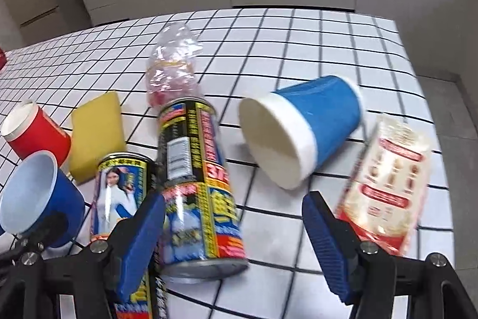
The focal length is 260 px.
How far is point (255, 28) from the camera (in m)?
0.35
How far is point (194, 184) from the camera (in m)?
0.14
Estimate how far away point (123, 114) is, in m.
0.28
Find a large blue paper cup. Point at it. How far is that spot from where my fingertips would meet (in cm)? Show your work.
Where the fingertips would meet: pixel (234, 200), depth ≈ 12.9 cm
Large blue paper cup: pixel (293, 128), depth ≈ 14.5 cm
Forward = object depth - fingertip depth = 14.5 - 12.9 = 1.6 cm
Right of the fingertips ≈ 3.4 cm
Down from the fingertips ≈ -3.7 cm
Distance = √(forward² + right² + down²) = √(1.6² + 3.4² + (-3.7)²) = 5.3 cm
